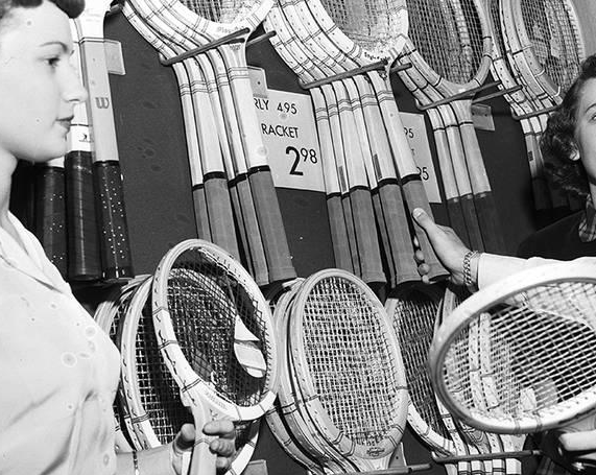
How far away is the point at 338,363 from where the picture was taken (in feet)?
9.23

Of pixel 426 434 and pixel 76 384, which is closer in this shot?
pixel 76 384

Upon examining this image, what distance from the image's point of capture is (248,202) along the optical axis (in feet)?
9.04

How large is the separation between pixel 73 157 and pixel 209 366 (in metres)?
0.47

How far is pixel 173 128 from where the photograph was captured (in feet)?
9.43

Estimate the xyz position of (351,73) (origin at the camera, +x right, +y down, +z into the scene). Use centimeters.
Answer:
(13, -39, 307)

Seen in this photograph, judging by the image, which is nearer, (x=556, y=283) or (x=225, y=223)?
(x=556, y=283)

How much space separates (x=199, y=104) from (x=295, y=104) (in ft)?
1.26

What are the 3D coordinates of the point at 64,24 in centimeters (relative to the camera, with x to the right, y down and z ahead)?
(-34, -31, 189)

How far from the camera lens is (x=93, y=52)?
2451 mm

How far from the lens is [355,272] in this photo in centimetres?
302

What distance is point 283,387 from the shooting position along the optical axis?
2699 millimetres

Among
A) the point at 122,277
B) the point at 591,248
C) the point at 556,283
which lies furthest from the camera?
the point at 591,248

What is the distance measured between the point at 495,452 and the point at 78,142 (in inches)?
53.4

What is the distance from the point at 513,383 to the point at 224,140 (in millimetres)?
1123

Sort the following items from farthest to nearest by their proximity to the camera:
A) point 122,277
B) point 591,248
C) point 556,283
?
point 591,248 > point 122,277 > point 556,283

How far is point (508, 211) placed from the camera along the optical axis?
3630 mm

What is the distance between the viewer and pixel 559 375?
188cm

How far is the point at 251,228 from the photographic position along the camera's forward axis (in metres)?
2.75

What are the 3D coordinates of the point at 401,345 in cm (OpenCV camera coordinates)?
(25, 26, 309)

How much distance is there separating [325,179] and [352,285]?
33cm

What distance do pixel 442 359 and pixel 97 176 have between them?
98 centimetres

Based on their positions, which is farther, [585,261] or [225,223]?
[225,223]
